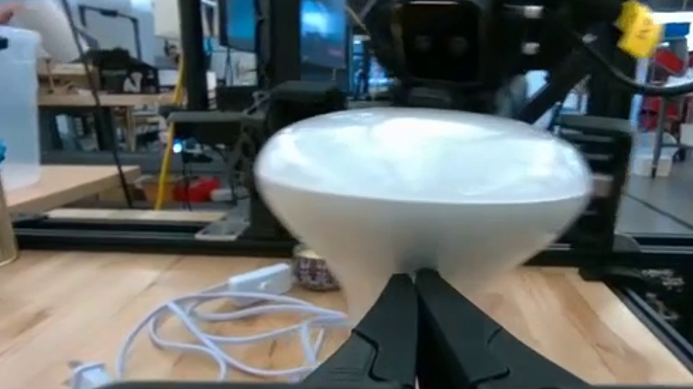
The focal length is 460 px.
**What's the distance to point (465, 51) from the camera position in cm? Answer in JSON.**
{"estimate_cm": 21.6}

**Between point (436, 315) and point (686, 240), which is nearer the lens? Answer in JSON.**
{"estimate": "point (436, 315)"}

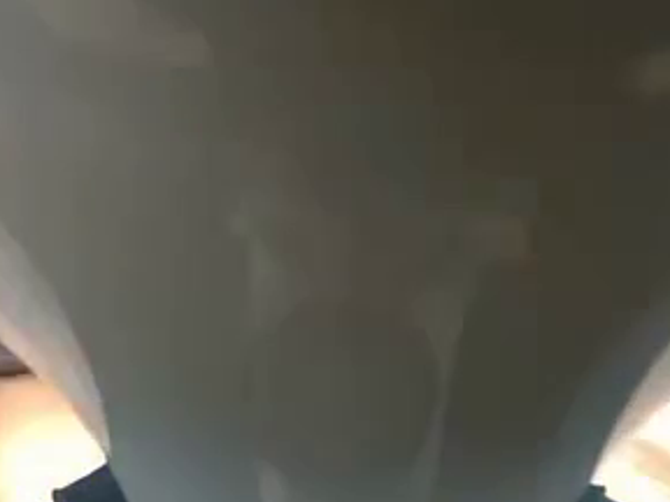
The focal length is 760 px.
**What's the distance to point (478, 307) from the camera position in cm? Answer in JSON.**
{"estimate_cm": 5.0}

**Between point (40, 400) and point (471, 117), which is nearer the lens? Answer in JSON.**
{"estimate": "point (471, 117)"}

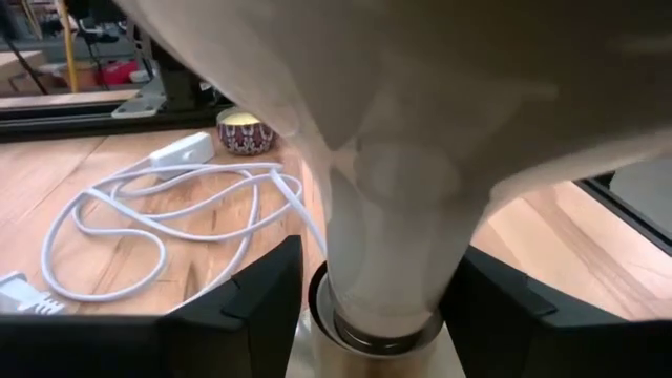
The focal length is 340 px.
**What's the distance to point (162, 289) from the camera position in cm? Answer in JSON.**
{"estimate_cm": 20.8}

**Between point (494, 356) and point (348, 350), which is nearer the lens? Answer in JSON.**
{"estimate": "point (494, 356)"}

